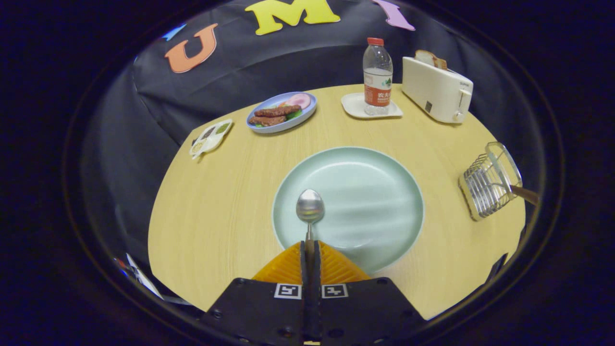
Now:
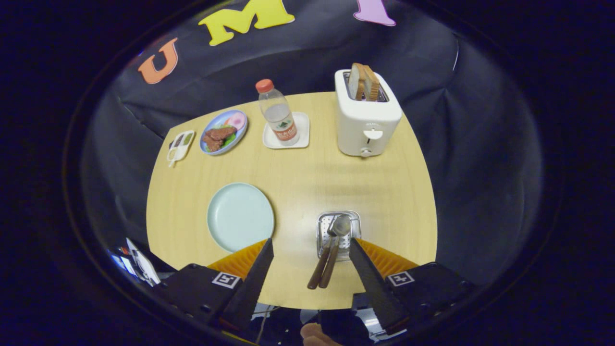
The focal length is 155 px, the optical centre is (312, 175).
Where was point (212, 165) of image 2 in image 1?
[269, 145]
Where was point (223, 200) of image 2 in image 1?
[307, 183]
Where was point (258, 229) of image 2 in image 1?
[393, 220]
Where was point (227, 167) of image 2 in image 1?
[301, 143]
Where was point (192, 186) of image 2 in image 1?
[232, 176]
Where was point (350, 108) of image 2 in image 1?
[441, 70]
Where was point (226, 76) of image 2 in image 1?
[272, 65]
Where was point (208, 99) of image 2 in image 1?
[246, 93]
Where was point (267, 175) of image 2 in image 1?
[373, 143]
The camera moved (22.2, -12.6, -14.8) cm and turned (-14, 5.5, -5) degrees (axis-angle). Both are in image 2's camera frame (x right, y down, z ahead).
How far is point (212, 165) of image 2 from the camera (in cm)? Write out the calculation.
Same point in image 1: (269, 145)
Lens distortion: too large to triangulate
Depth ≈ 44.5 cm
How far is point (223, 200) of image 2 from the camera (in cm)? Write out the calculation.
Same point in image 1: (307, 183)
Lens distortion: too large to triangulate
Depth ≈ 38.4 cm
